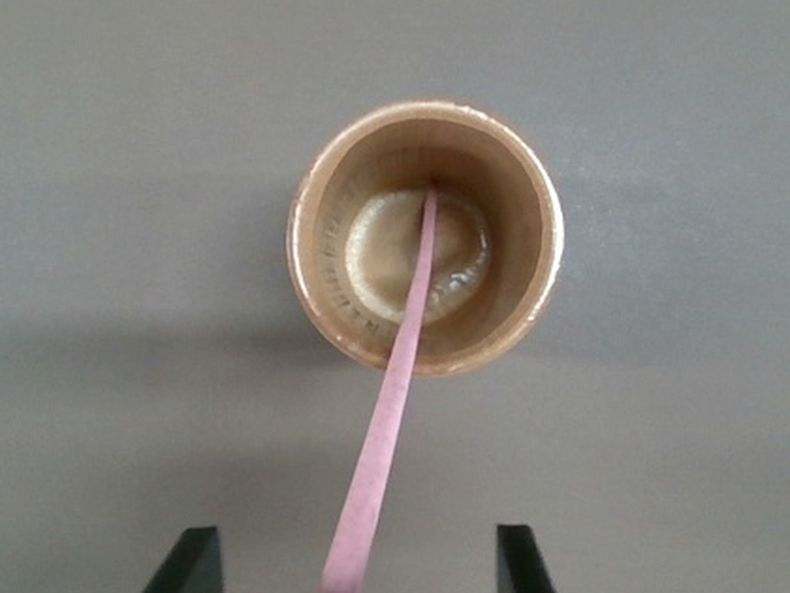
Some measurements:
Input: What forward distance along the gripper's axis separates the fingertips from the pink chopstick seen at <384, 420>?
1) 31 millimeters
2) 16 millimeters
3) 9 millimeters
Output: 1)
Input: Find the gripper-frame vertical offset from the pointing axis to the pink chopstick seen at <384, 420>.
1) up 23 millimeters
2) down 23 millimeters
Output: 1)
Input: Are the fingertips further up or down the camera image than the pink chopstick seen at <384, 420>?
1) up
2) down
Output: 2)
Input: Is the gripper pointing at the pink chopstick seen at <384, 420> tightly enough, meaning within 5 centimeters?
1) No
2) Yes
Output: 2)
